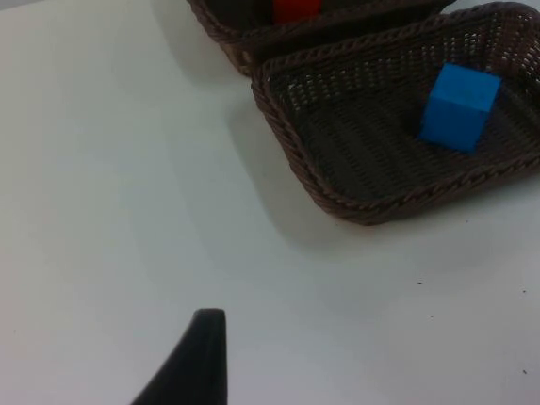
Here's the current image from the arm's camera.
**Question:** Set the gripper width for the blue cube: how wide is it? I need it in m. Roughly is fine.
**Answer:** 0.05 m

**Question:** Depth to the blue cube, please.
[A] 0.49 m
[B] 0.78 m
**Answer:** [A] 0.49 m

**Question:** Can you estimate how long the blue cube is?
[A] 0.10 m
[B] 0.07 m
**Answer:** [B] 0.07 m

